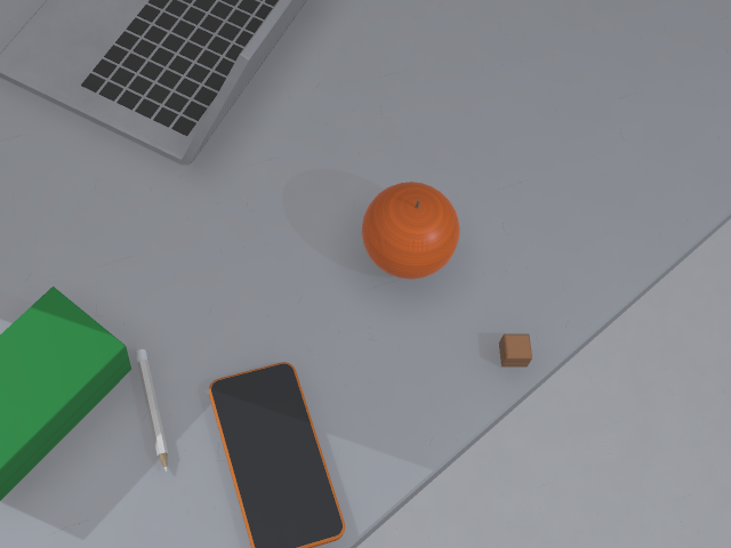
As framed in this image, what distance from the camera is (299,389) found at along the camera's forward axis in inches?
33.13

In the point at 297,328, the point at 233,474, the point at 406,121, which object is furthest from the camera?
the point at 406,121

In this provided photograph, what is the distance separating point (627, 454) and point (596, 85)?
37.77 inches

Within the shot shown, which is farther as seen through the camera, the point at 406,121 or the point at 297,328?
the point at 406,121

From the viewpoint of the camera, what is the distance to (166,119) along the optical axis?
37.15 inches

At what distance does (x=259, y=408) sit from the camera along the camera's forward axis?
2.727 feet

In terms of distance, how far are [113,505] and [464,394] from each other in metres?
0.288

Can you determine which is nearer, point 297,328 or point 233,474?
point 233,474

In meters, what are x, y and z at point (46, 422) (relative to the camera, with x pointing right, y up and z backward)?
(-0.233, -0.109, -0.767)

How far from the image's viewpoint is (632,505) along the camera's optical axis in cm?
178.1

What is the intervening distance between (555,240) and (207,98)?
1.103ft

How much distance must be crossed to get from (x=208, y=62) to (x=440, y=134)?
224mm

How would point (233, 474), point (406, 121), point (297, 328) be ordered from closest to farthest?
point (233, 474), point (297, 328), point (406, 121)

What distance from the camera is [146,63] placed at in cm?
97.2

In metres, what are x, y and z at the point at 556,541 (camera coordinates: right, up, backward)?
(0.310, -0.435, -1.739)

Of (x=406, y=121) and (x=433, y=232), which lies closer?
(x=433, y=232)

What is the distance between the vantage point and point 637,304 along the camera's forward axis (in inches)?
77.21

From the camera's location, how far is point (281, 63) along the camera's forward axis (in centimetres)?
100.2

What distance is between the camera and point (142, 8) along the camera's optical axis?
100.1 centimetres

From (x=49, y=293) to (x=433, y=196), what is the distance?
0.313m

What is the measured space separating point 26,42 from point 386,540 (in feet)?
3.411

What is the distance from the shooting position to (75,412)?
0.801 meters

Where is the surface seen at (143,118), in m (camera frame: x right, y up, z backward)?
(-0.198, 0.139, -0.943)
